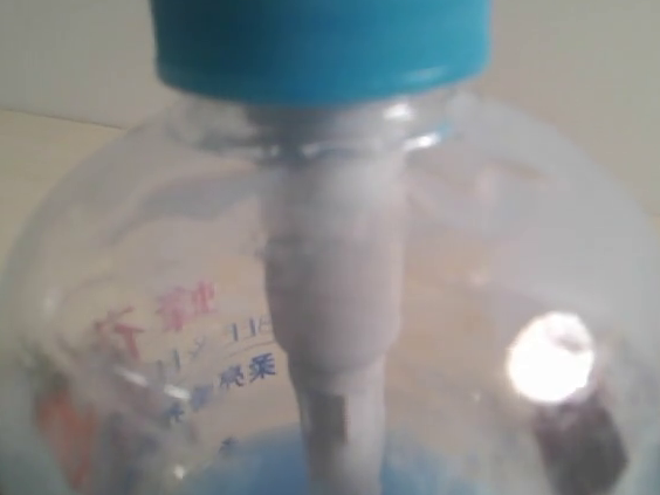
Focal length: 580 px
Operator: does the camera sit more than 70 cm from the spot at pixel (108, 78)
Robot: No.
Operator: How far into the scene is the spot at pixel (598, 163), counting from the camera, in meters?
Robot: 0.408 m.
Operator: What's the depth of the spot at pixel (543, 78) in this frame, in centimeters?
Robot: 38.6 cm.
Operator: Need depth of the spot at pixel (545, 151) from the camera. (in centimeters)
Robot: 40.7 cm.
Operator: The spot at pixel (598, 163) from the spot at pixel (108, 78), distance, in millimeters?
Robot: 382 mm.
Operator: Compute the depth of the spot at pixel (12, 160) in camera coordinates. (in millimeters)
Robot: 447 mm.
